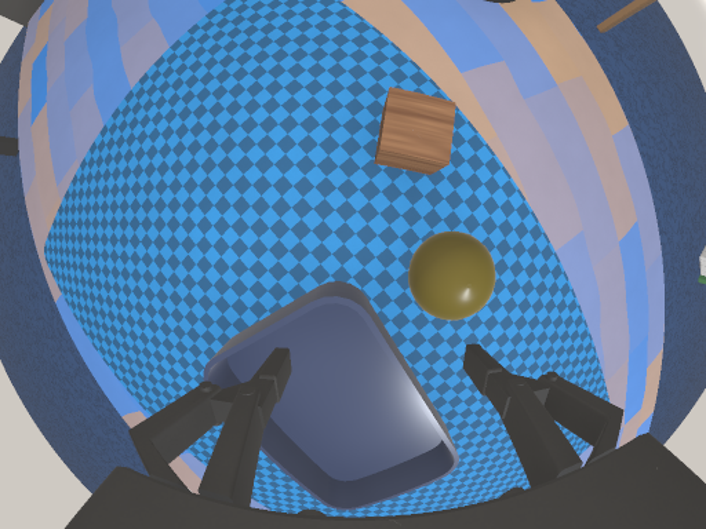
What's the depth to the ball at (451, 276)? 10.9 centimetres.
i need the depth for the tray at (341, 401) 16.0 centimetres.
Along the viewing direction, how far away is the cube at (415, 131)? 10.9 centimetres.
